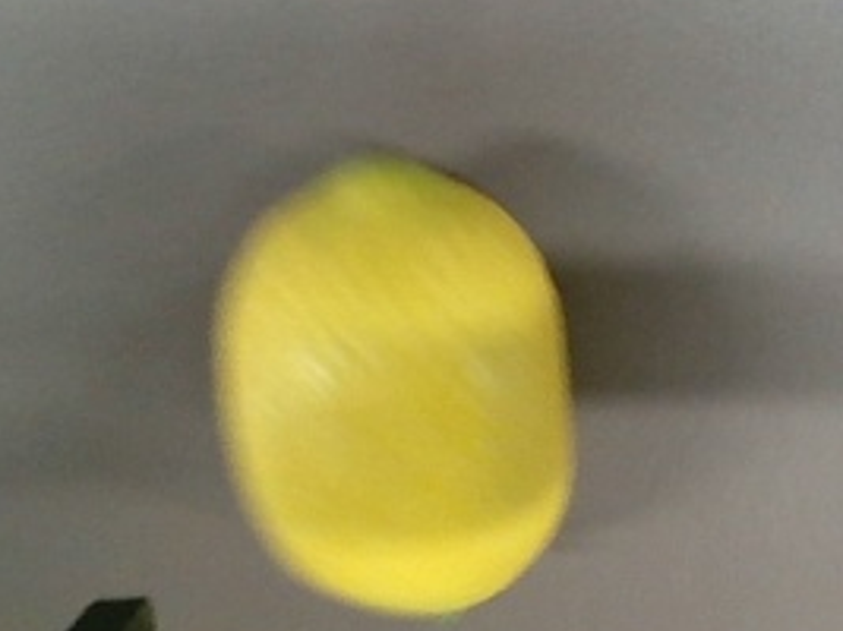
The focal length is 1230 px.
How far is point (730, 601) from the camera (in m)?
0.273
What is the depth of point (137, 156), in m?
0.248
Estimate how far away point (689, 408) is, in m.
0.259
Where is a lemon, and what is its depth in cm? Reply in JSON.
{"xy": [393, 395], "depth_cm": 20.4}
